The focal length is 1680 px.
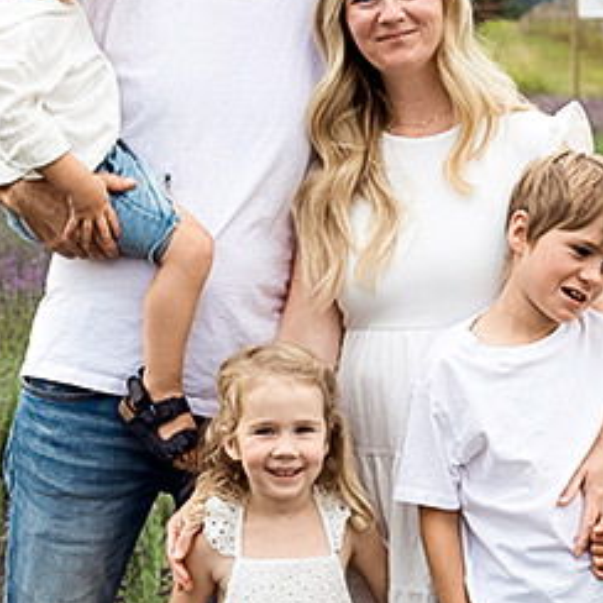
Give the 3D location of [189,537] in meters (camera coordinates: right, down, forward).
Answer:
(-0.18, 0.38, 2.73)

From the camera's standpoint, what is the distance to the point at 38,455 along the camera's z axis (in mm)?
2807

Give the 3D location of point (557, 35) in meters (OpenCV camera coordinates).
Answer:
(8.83, -9.15, 58.96)

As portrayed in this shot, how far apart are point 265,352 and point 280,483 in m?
0.21

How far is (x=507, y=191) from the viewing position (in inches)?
112

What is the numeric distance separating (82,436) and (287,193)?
1.78 ft

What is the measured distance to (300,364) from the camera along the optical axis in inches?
105

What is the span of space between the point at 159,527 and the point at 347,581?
229cm

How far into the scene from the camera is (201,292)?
110 inches

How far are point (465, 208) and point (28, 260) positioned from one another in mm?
6809

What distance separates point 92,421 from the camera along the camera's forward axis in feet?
9.10

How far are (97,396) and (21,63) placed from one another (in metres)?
0.57

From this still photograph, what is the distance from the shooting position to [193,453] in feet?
9.21

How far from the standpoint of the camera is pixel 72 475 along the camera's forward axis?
2778 millimetres

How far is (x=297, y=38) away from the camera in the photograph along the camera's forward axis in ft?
9.58

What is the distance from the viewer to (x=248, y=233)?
113 inches

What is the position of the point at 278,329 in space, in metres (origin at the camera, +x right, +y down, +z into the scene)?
(-0.04, 0.05, 2.91)

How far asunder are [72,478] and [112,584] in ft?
0.71
